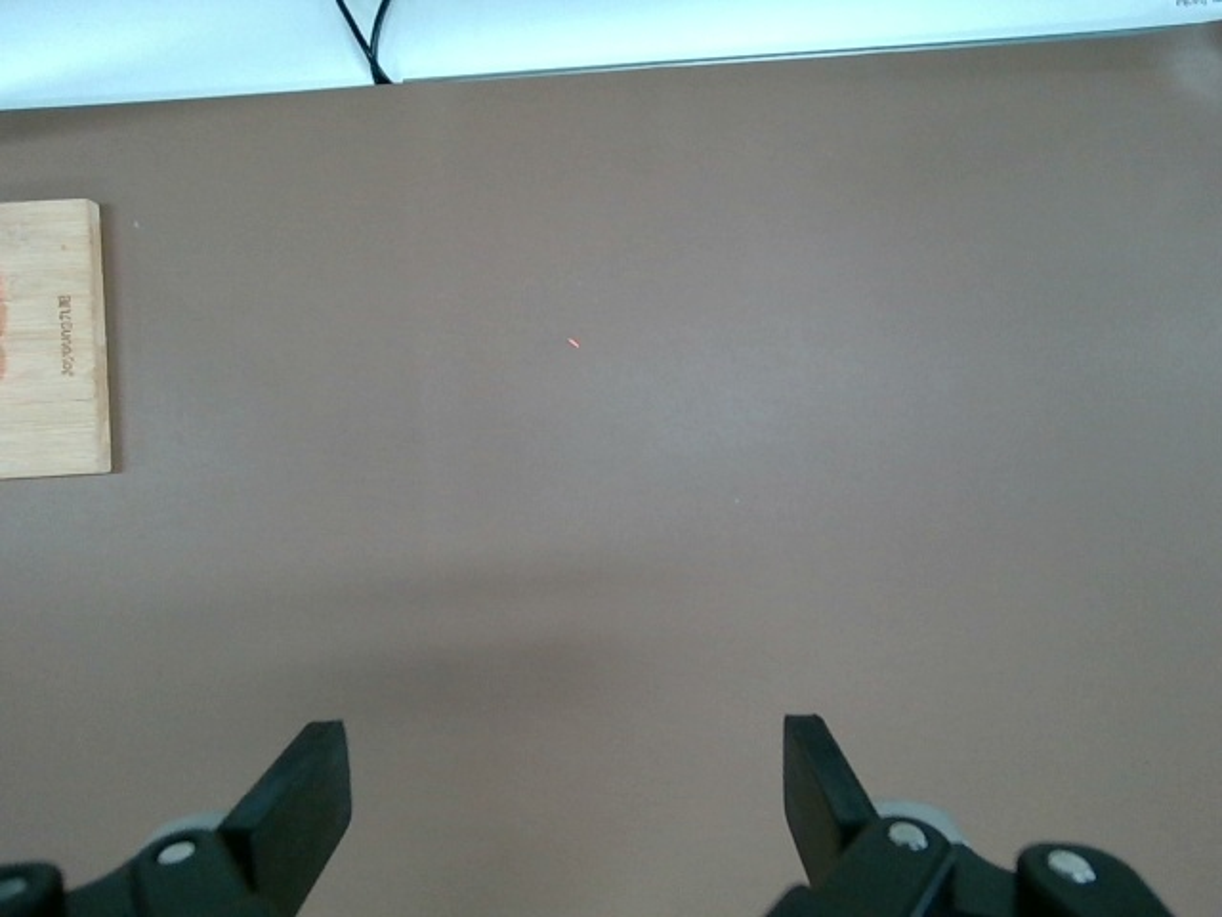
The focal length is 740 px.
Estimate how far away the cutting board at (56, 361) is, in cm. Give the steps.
Actual span ≈ 23.8 cm
Opposite edges: (56, 201), (56, 474)
Span in pixels = 474 − 201 = 273 px
Distance from the camera = focal length × actual span ÷ span in pixels = 740 × 23.8 ÷ 273 = 64.5 cm
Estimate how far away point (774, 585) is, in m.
0.637
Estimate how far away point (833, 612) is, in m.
0.636
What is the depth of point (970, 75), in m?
0.642
